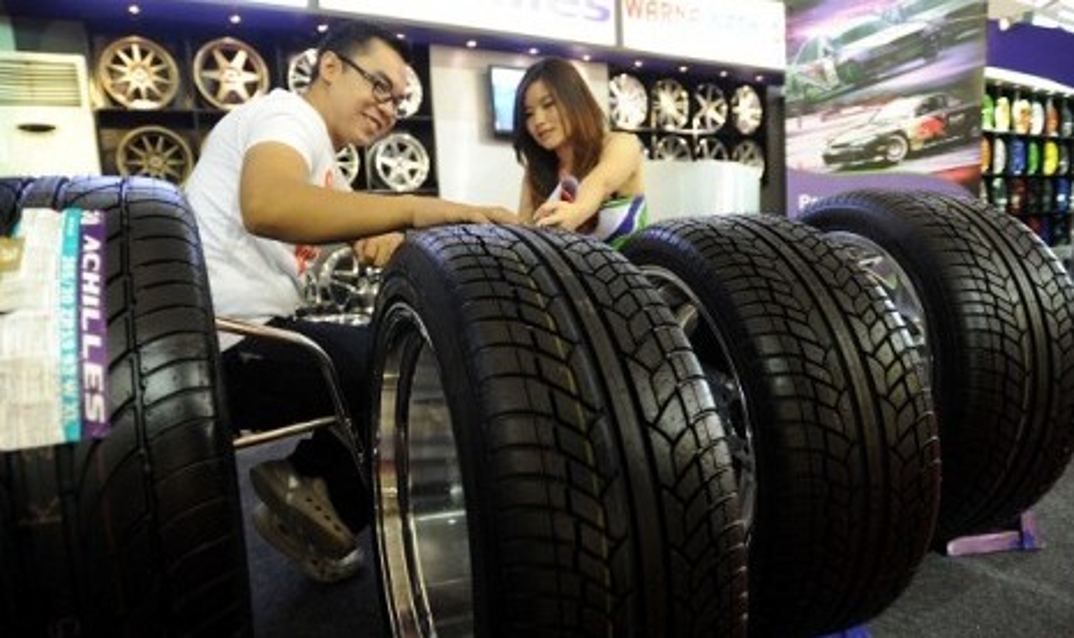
farther from lens, the man in white shirt at x=269, y=260 or the shelf of products at x=215, y=82 ... shelf of products
camera range to the man's white t-shirt at x=220, y=216 (m) ... 2.0
